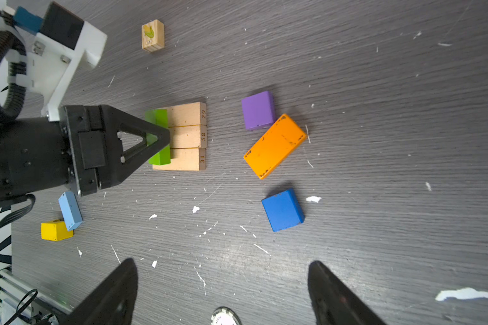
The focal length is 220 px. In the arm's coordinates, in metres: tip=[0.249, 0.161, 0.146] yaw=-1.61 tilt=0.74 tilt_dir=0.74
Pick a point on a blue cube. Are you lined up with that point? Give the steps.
Blue cube: pixel (283, 211)
Where the gripper would land if it went straight down: (292, 212)
Offset right in the image ~ -0.007 m
Offset up in the image ~ 0.000 m
Image right, in the arm's axes = (cos(yaw), sin(yaw)) = (cos(-1.61), sin(-1.61)) = (-0.039, -0.999)
Image up, in the arm's axes = (-sin(yaw), cos(yaw)) = (0.999, -0.039)
Move = offset right * image right + offset up * image up = -0.007 * (-0.039, -0.999) + 0.000 * (0.999, -0.039) = (0.000, 0.007) m
Target = tip + move = (0.249, 0.161) + (0.000, 0.007) = (0.249, 0.168) m
Distance to move = sqrt(0.000**2 + 0.007**2) = 0.007 m
Lined up (within 0.02 m)? 0.007 < 0.02, so yes
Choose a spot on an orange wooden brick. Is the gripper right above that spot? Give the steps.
Orange wooden brick: pixel (283, 137)
Where the gripper would land if it went straight down: (292, 212)
Offset right in the image ~ -0.007 m
Offset up in the image ~ 0.064 m
Image right, in the arm's axes = (cos(yaw), sin(yaw)) = (cos(-1.61), sin(-1.61)) = (-0.039, -0.999)
Image up, in the arm's axes = (-sin(yaw), cos(yaw)) = (0.999, -0.039)
Move = offset right * image right + offset up * image up = -0.007 * (-0.039, -0.999) + 0.064 * (0.999, -0.039) = (0.064, 0.004) m
Target = tip + move = (0.249, 0.161) + (0.064, 0.004) = (0.313, 0.165) m
Distance to move = sqrt(0.064**2 + 0.004**2) = 0.064 m
Lined up (within 0.02 m)? 0.064 >= 0.02, so no
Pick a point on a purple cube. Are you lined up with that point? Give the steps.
Purple cube: pixel (257, 105)
Where the gripper would land if it went straight down: (292, 212)
Offset right in the image ~ -0.031 m
Offset up in the image ~ 0.095 m
Image right, in the arm's axes = (cos(yaw), sin(yaw)) = (cos(-1.61), sin(-1.61)) = (-0.039, -0.999)
Image up, in the arm's axes = (-sin(yaw), cos(yaw)) = (0.999, -0.039)
Move = offset right * image right + offset up * image up = -0.031 * (-0.039, -0.999) + 0.095 * (0.999, -0.039) = (0.096, 0.027) m
Target = tip + move = (0.249, 0.161) + (0.096, 0.027) = (0.345, 0.188) m
Distance to move = sqrt(0.096**2 + 0.027**2) = 0.100 m
Lined up (within 0.02 m)? 0.100 >= 0.02, so no
